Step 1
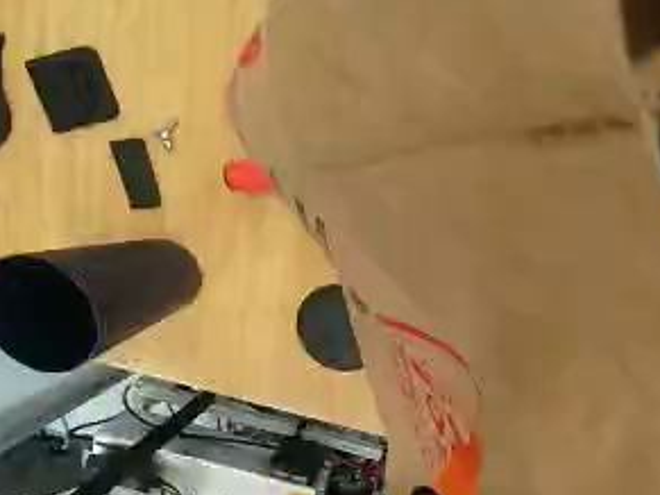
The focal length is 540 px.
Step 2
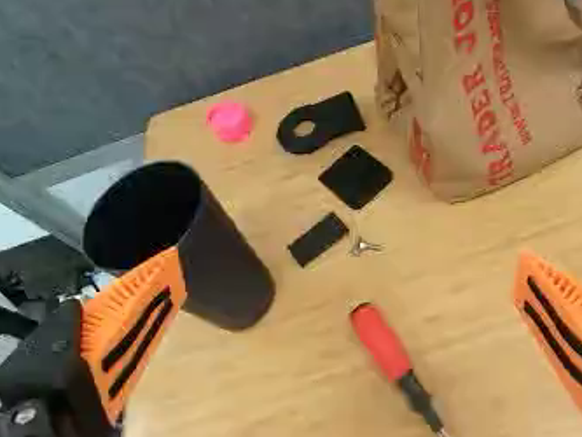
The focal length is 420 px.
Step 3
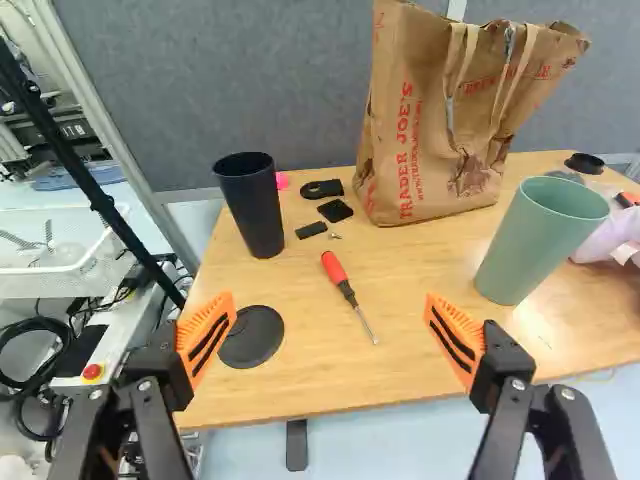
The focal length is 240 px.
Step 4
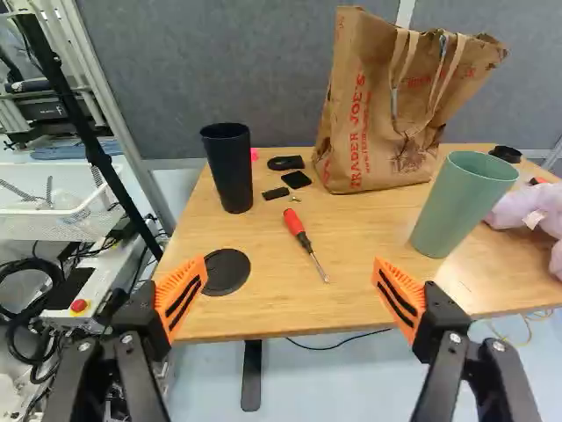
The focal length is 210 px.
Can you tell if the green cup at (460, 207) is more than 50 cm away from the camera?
No
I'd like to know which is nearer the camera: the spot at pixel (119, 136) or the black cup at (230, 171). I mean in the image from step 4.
The black cup at (230, 171) is closer.
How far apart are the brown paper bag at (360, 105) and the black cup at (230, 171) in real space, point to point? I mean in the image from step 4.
30 cm
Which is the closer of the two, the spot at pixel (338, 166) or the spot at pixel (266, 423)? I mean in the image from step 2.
The spot at pixel (266, 423) is in front.
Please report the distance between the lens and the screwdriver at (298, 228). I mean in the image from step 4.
Approximately 40 cm.
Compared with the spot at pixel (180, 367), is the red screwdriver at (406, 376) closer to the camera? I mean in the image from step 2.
Yes
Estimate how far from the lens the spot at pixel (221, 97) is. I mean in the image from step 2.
I'd say 62 cm.
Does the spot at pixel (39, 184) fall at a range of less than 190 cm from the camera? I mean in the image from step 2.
Yes
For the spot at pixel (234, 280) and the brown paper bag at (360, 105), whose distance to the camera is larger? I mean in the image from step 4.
I think the brown paper bag at (360, 105).
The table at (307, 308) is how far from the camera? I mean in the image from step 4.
30 cm.
